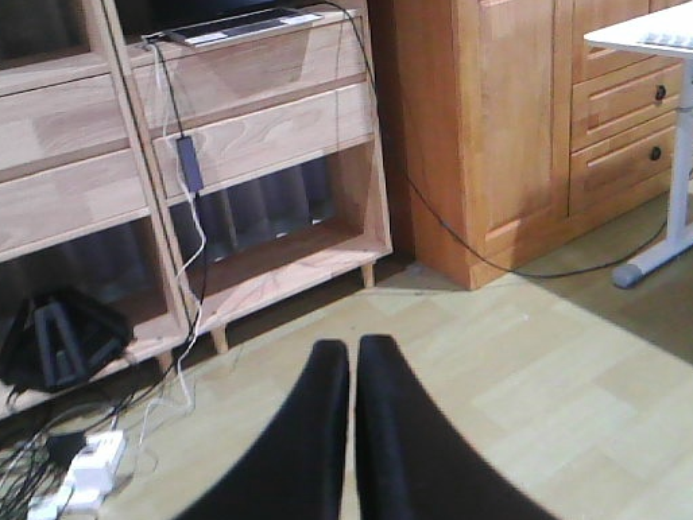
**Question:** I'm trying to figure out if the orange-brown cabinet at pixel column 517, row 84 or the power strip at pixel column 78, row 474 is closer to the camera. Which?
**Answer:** Looks like the power strip.

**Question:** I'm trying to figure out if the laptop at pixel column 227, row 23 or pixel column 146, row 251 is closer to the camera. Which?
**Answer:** Looks like the laptop at pixel column 227, row 23.

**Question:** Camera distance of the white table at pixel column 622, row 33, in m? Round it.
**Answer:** Depth: 1.50 meters.

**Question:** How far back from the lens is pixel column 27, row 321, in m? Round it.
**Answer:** Its depth is about 1.52 meters.

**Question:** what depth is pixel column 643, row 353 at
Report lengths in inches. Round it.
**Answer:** Somewhere near 58 inches.

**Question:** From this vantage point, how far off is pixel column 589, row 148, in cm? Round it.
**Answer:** Somewhere near 192 centimeters.

